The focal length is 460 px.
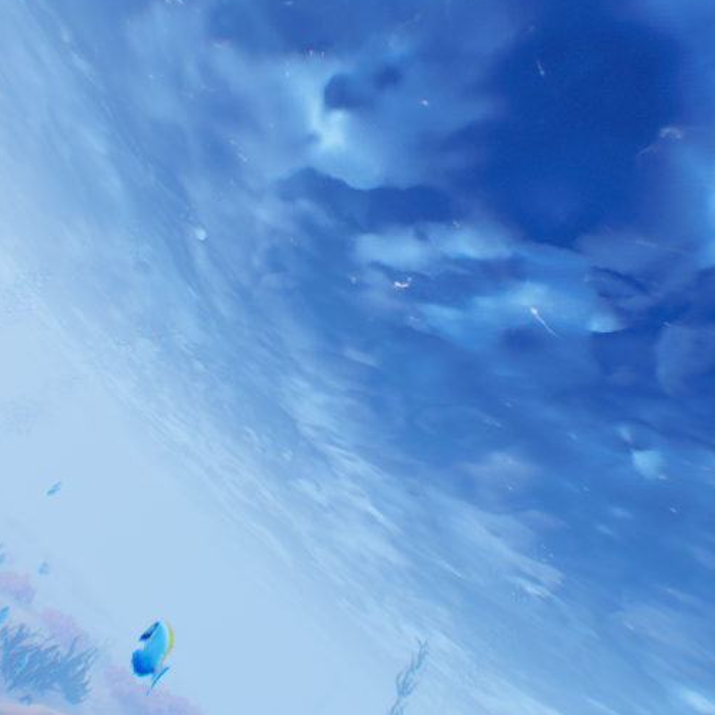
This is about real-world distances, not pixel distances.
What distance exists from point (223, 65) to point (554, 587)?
1773 centimetres

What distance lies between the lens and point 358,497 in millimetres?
21267

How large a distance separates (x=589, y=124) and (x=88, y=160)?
17.1 meters

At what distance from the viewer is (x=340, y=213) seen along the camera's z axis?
34.4 ft

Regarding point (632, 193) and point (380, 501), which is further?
point (380, 501)

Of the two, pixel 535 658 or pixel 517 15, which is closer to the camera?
pixel 517 15

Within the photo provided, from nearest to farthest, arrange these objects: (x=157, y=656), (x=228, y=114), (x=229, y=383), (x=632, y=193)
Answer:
1. (x=157, y=656)
2. (x=632, y=193)
3. (x=228, y=114)
4. (x=229, y=383)

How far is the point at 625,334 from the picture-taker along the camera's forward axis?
834 centimetres

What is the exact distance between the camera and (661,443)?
9.45 m

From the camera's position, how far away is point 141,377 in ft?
107

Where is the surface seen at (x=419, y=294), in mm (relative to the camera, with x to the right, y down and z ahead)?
(1411, -1495, 10675)

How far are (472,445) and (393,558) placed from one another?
42.5ft

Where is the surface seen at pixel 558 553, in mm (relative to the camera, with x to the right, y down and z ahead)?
(5874, 5692, 14236)

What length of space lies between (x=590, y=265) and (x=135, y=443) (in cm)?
5859

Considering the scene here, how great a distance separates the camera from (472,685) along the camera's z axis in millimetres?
29612

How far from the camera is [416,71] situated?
7.36 meters

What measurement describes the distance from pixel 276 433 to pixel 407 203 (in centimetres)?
1586

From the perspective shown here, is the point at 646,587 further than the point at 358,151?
Yes

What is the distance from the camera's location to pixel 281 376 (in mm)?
18103

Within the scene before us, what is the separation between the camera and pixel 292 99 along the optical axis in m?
9.17

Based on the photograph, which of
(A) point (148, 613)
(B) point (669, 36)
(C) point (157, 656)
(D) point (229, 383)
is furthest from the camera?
(A) point (148, 613)

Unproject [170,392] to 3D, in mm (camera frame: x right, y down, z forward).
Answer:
(-12467, 2224, 30205)

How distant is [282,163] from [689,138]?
7776 millimetres
